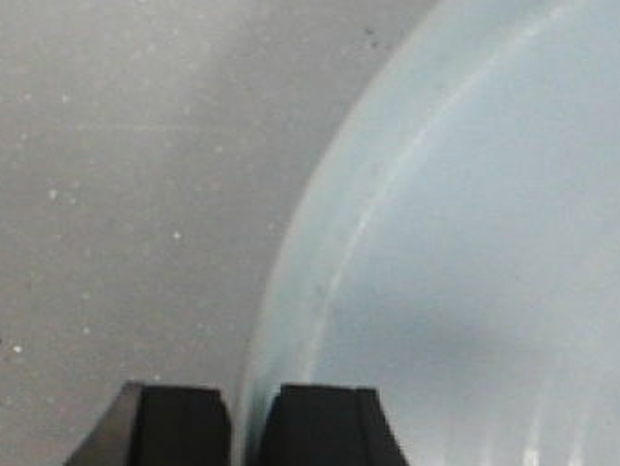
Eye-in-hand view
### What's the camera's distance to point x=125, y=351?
5.0 in

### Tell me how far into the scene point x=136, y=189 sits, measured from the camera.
4.9 in

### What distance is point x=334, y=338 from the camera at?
5.2 in

